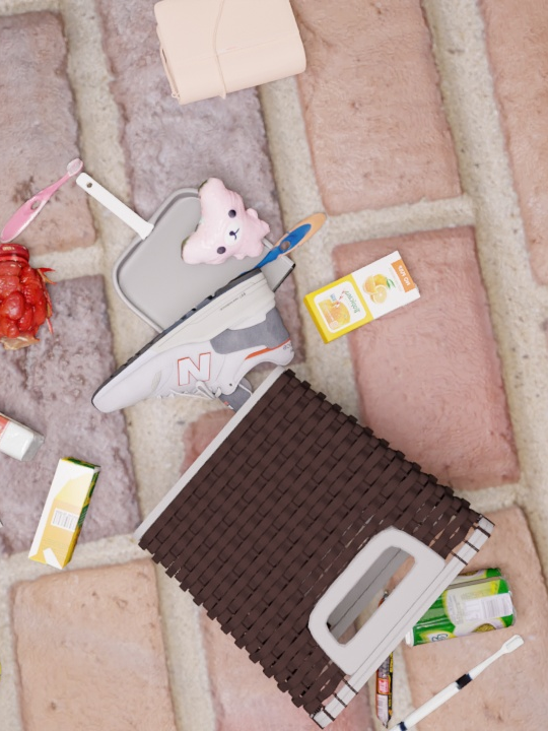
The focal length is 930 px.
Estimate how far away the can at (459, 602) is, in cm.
103.4
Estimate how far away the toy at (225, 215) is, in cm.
104.7
